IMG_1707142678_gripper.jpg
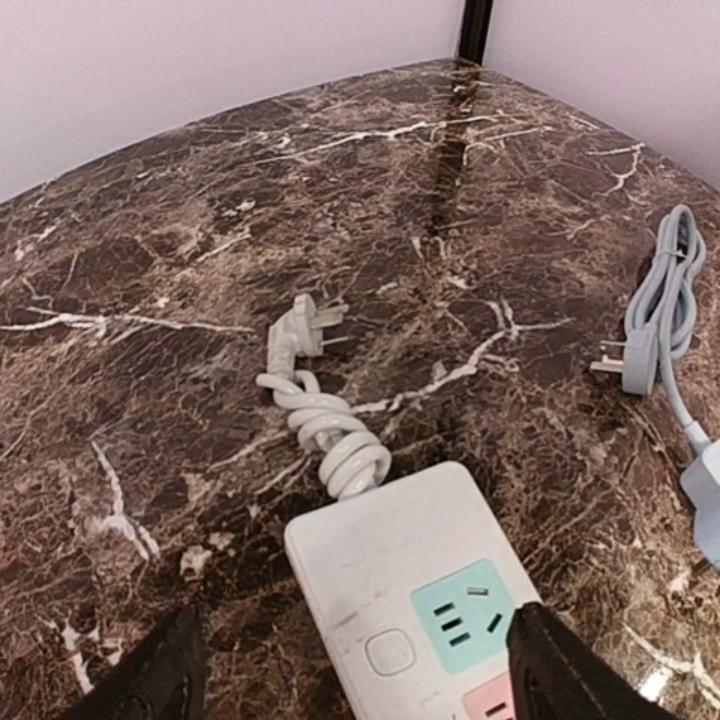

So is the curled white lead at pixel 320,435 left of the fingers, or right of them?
left
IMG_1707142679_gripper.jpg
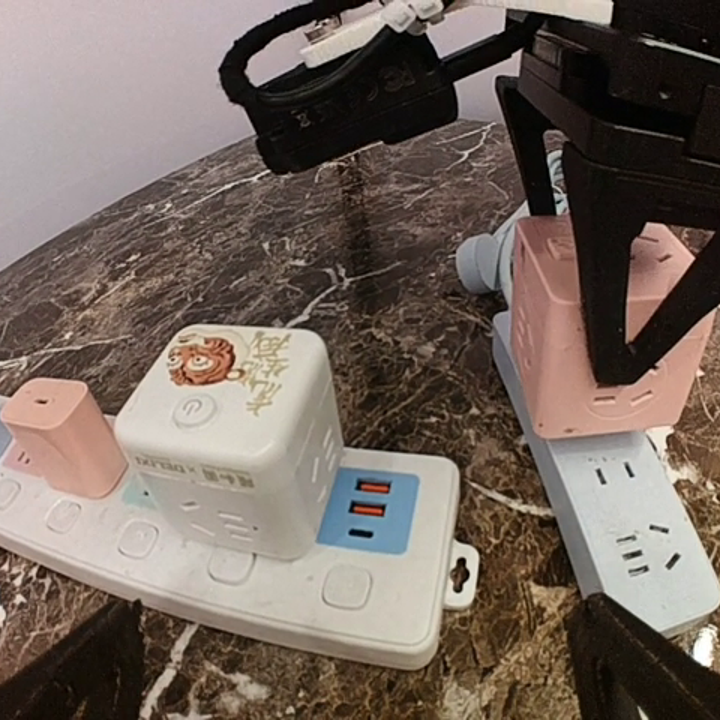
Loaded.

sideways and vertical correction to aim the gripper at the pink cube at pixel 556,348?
5.8 cm to the right, 3.1 cm up
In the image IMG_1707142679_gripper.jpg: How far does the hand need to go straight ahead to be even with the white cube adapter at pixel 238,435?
about 5.1 cm
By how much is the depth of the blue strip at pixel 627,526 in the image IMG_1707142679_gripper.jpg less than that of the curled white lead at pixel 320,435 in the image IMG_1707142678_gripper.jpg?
5.8 cm
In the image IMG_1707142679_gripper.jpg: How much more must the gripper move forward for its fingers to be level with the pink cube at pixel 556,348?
about 7.4 cm
